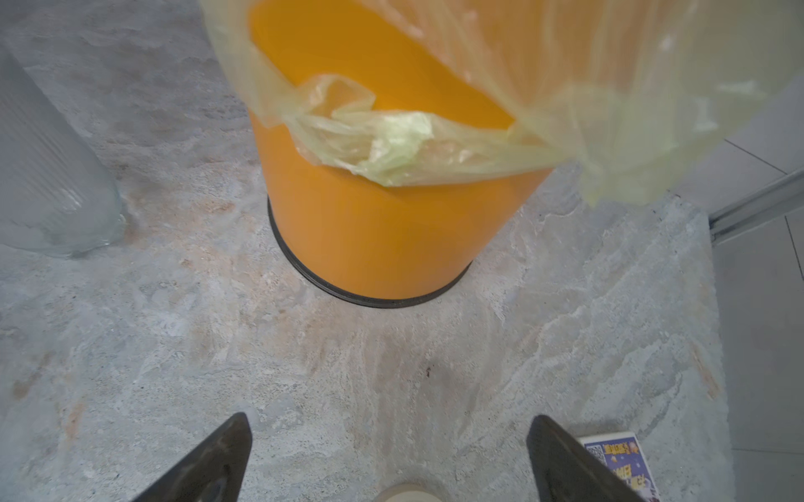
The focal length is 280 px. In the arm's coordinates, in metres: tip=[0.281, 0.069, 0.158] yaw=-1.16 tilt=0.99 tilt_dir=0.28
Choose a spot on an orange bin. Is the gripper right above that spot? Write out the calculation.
Orange bin: pixel (383, 246)
Spot straight below the gripper: (353, 432)
Offset right in the image ≈ 0.002 m
Offset up in the image ≈ 0.095 m
Image right, in the arm's axes = (cos(yaw), sin(yaw)) = (cos(-1.16), sin(-1.16)) = (0.399, -0.917)
Image up, in the arm's axes = (-sin(yaw), cos(yaw)) = (0.917, 0.399)
Move = offset right × image right + offset up × image up = 0.002 × (0.399, -0.917) + 0.095 × (0.917, 0.399) = (0.088, 0.036) m
Goal = tip + move = (0.281, 0.069) + (0.088, 0.036) = (0.369, 0.105) m
Distance to move = √(0.088² + 0.036²) = 0.095 m
Lined up (within 0.02 m)? 0.095 ≥ 0.02, so no
